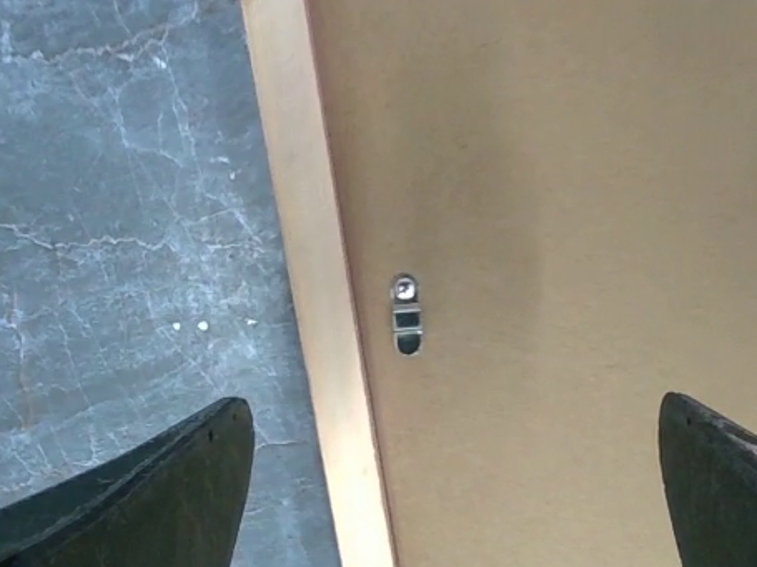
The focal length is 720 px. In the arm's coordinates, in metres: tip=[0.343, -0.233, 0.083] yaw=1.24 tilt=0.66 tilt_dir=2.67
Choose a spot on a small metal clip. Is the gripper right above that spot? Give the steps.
Small metal clip: pixel (405, 285)
Spot straight below the gripper: (431, 334)
Gap right in the image ≈ -0.007 m
Gap up in the image ≈ 0.015 m
Image right, in the arm's axes = (cos(yaw), sin(yaw)) = (cos(1.24), sin(1.24)) = (0.325, 0.946)
Image up, in the arm's axes = (-sin(yaw), cos(yaw)) = (-0.946, 0.325)
Move = gap right × image right + gap up × image up = -0.007 × (0.325, 0.946) + 0.015 × (-0.946, 0.325) = (-0.016, -0.002) m
Target = tip + move = (0.343, -0.233) + (-0.016, -0.002) = (0.327, -0.235) m
Distance to move = √((-0.016)² + (-0.002)²) = 0.016 m
Lined up (within 0.02 m)? 0.016 < 0.02, so yes
